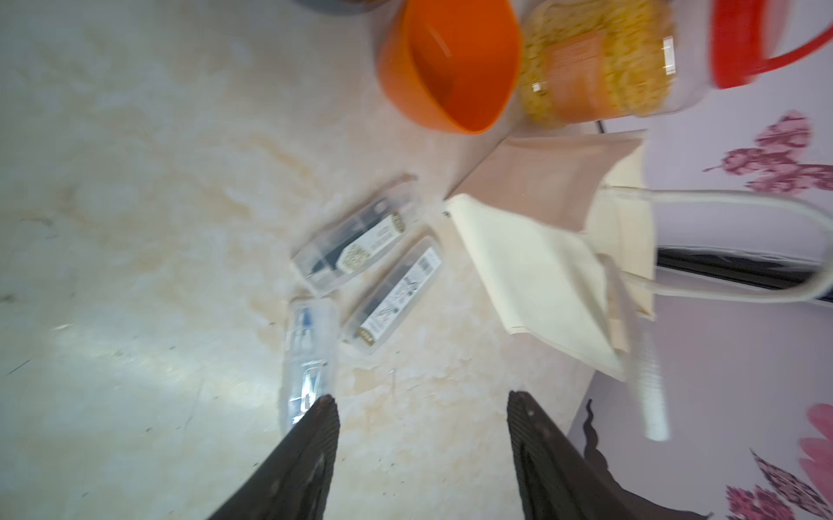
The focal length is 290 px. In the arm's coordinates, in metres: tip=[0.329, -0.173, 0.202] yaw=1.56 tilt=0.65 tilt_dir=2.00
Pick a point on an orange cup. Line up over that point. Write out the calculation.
Orange cup: at (449, 56)
Where the gripper would land: (291, 272)
Offset right in the image ≈ 0.162 m
Offset up in the image ≈ 0.187 m
Image right, in the arm's axes = (cos(yaw), sin(yaw)) = (cos(1.56), sin(1.56)) = (0.011, 1.000)
Image up, in the arm's axes = (-sin(yaw), cos(yaw)) = (-1.000, 0.011)
Move = offset right × image right + offset up × image up = 0.162 × (0.011, 1.000) + 0.187 × (-1.000, 0.011) = (-0.185, 0.164) m
New position = tip + move = (0.329, -0.173) + (-0.185, 0.164) = (0.144, -0.009) m
Length of the move = √((-0.185)² + 0.164²) = 0.247 m
Lined up already (within 0.02 m)? 0.247 ≥ 0.02, so no
